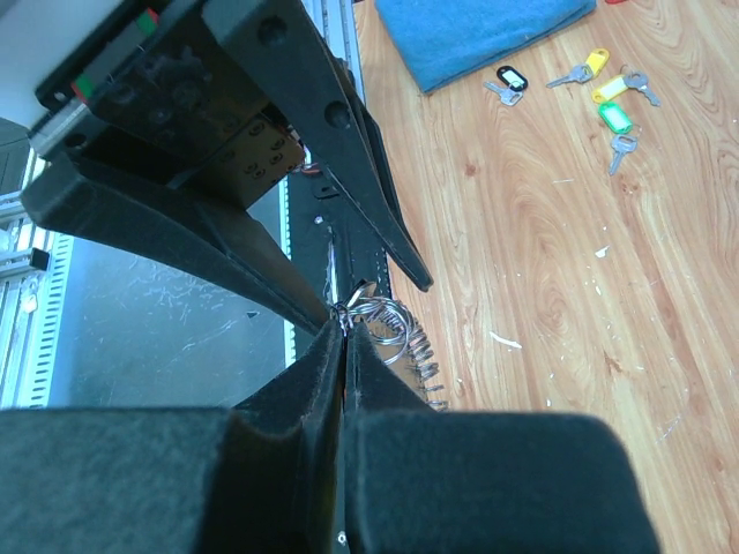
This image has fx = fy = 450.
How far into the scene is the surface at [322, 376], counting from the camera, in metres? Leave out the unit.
0.096

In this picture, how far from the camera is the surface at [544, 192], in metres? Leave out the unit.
0.507

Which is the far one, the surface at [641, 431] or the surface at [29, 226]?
surface at [29, 226]

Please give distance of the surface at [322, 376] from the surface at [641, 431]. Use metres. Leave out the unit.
0.420

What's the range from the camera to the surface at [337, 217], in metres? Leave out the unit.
0.561

